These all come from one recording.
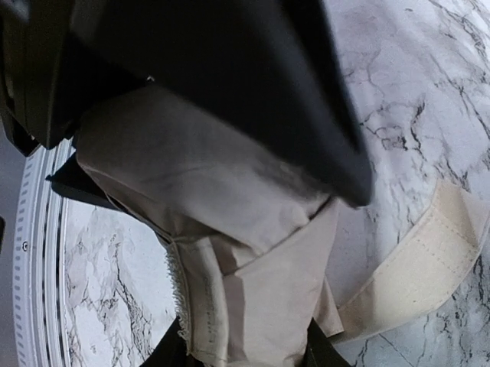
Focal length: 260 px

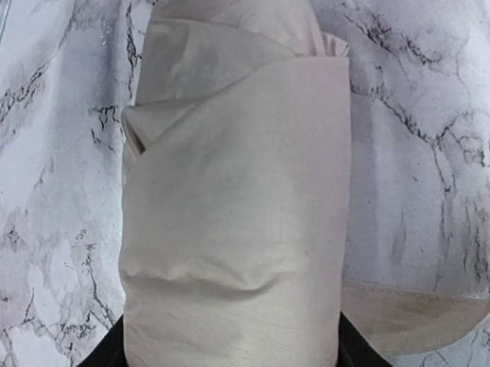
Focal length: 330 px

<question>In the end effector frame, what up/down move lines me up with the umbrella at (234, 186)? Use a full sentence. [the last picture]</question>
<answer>Aligning the fingers with the umbrella at (234, 186), as seen in the wrist camera, takes a vertical move of 56 millimetres up.</answer>
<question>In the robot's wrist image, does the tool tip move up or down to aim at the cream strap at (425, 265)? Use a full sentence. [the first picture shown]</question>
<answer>To point straight at the cream strap at (425, 265), the robot's hand shifts in its camera picture up.</answer>
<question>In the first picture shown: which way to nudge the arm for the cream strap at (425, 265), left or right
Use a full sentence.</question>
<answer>To grasp the cream strap at (425, 265), the jaws have to slide right.</answer>
